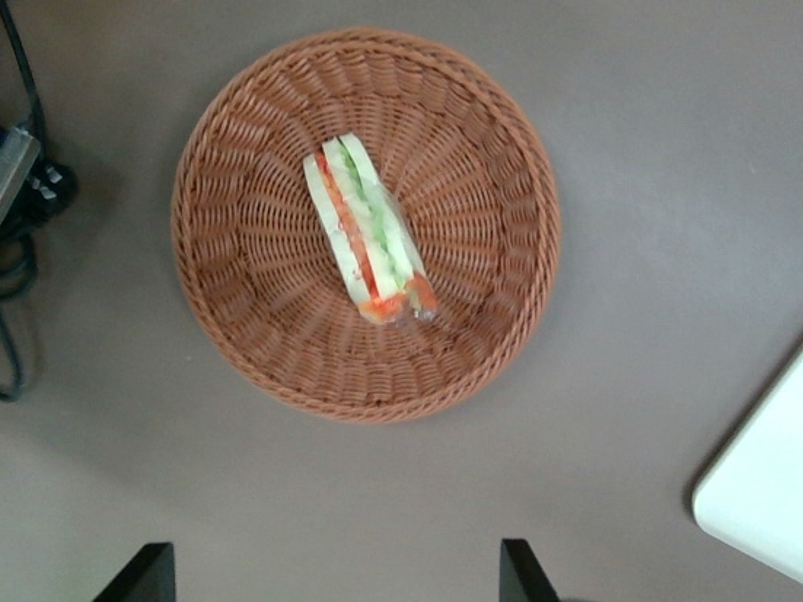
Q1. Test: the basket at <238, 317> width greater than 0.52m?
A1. no

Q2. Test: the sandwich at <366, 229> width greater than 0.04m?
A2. yes

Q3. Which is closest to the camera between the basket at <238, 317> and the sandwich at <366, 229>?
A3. the sandwich

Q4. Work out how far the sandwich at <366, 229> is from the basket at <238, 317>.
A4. 15.2cm

